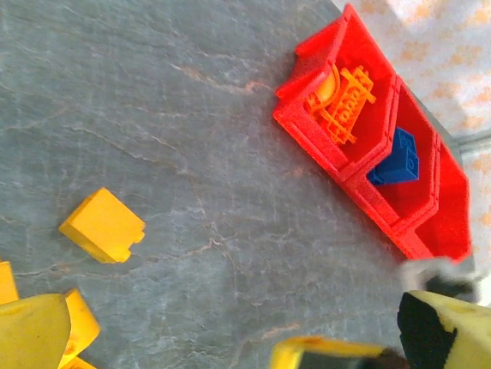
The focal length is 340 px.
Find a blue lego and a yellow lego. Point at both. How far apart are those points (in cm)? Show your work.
Blue lego: pixel (399, 166), depth ≈ 41.7 cm
Yellow lego: pixel (103, 226), depth ≈ 21.2 cm
Difference in the image plane ≈ 29.7 cm
Depth difference = 41.7 - 21.2 = 20.5 cm
Distance = sqrt(difference in the image plane^2 + depth difference^2) = sqrt(29.7^2 + 20.5^2) = 36.1 cm
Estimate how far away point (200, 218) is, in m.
0.298
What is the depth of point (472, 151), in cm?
84.4
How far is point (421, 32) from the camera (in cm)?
61.4
